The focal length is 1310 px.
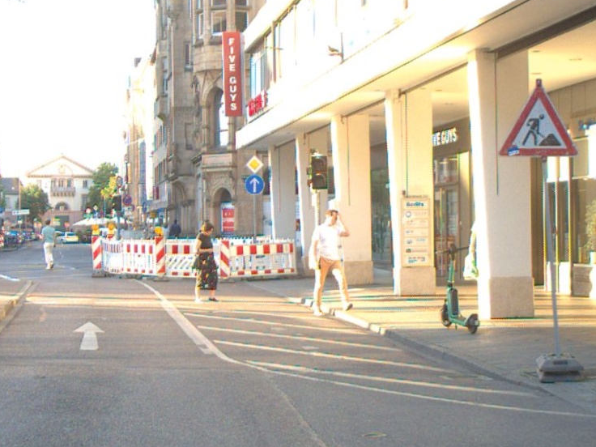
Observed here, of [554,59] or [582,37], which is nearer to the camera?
[582,37]

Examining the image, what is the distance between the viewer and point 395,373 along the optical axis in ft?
48.8

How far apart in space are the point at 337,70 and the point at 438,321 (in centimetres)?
886

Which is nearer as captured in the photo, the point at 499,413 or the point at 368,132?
the point at 499,413

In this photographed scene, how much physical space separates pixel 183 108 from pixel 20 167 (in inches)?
1982

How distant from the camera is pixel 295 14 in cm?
3636

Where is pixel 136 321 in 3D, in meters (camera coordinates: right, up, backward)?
(-2.69, -1.57, -21.69)

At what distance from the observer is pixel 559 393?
42.3 feet

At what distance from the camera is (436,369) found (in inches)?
612

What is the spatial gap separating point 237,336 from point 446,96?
11502mm

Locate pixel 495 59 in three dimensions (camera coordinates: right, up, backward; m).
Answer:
(3.20, 2.55, -21.53)

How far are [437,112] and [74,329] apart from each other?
1546 centimetres

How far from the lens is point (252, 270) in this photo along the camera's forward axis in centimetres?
3799

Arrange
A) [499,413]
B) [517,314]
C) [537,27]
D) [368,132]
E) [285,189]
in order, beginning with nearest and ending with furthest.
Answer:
[499,413], [537,27], [517,314], [368,132], [285,189]

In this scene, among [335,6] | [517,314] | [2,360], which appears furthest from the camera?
[335,6]

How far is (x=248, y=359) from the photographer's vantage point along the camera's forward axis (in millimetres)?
16107

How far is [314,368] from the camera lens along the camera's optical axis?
15.3 meters

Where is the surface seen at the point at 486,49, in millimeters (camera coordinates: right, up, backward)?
(3037, 2678, -21421)

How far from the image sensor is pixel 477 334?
18.8 m

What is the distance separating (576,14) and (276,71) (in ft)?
72.2

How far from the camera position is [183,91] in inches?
3130

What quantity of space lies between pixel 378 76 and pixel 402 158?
2.96 meters

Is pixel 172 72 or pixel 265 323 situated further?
pixel 172 72
